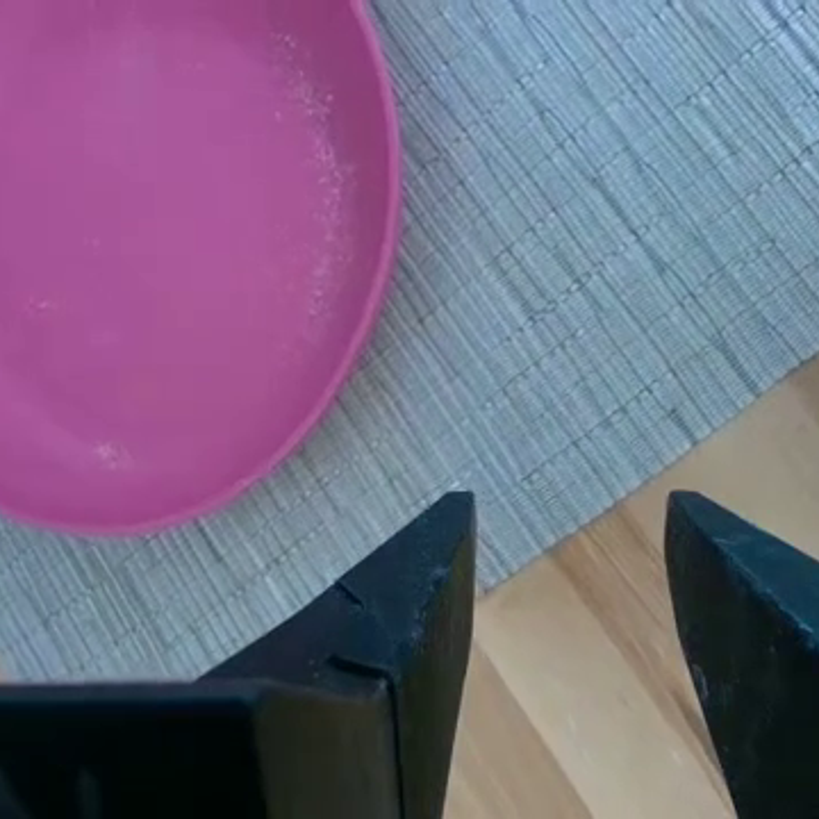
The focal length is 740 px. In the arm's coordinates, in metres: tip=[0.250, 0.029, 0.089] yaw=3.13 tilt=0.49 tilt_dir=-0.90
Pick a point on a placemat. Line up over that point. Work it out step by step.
Placemat: pixel (706, 169)
Spot straight below the gripper: (669, 482)
Gap right in the image ≈ 0.010 m
Gap up in the image ≈ 0.082 m
Image right, in the arm's axes = (cos(yaw), sin(yaw)) = (cos(3.13), sin(3.13)) = (-1.000, 0.012)
Image up, in the arm's axes = (-sin(yaw), cos(yaw)) = (-0.012, -1.000)
Move = gap right × image right + gap up × image up = 0.010 × (-1.000, 0.012) + 0.082 × (-0.012, -1.000) = (-0.011, -0.082) m
Goal = tip + move = (0.250, 0.029) + (-0.011, -0.082) = (0.239, -0.053) m
Length of the move = √((-0.011)² + (-0.082)²) = 0.083 m
Lined up before the move (within 0.02 m)? 0.083 ≥ 0.02, so no
